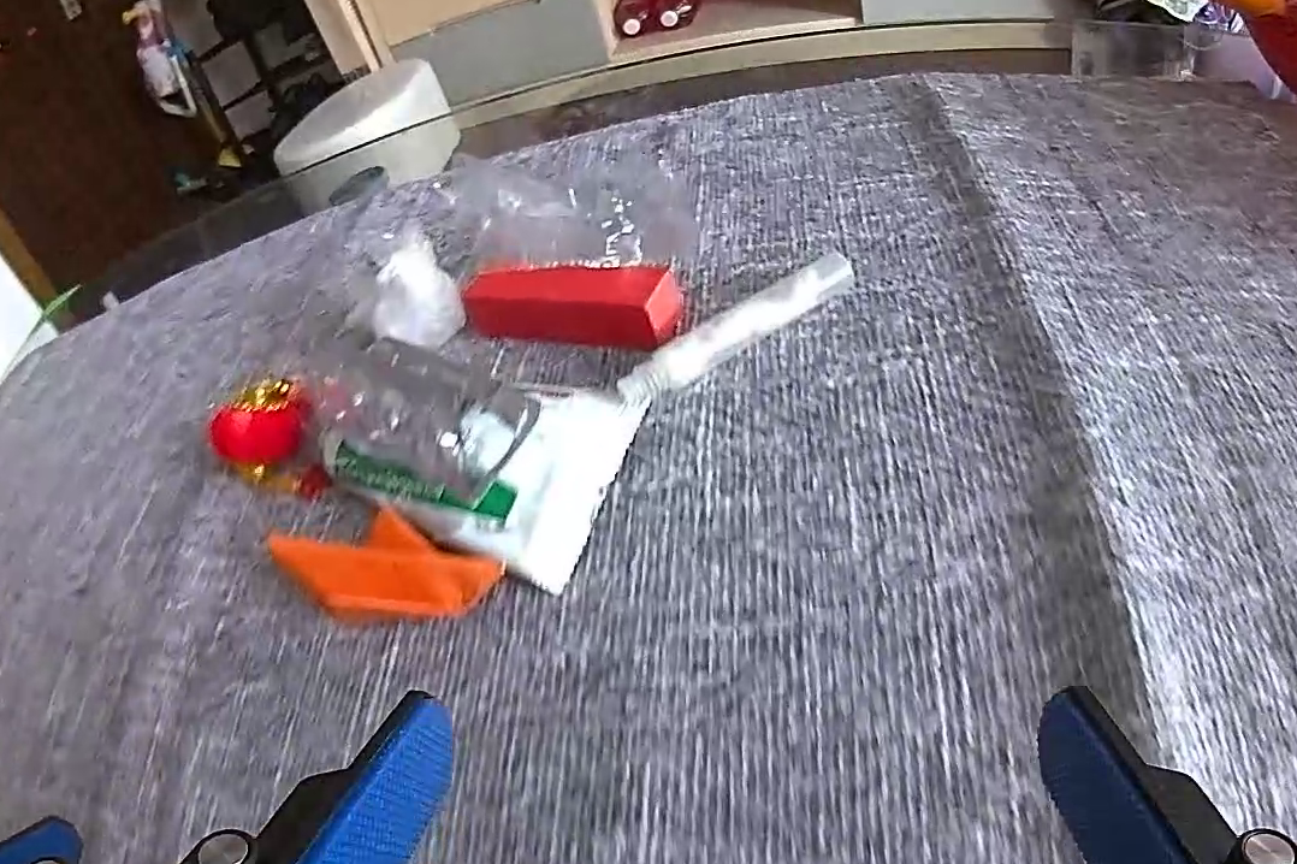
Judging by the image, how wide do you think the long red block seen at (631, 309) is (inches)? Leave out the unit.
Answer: 1
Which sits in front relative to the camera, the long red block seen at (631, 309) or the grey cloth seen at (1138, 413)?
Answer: grey cloth
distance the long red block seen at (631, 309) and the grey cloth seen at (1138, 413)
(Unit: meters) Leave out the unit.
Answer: 0.16
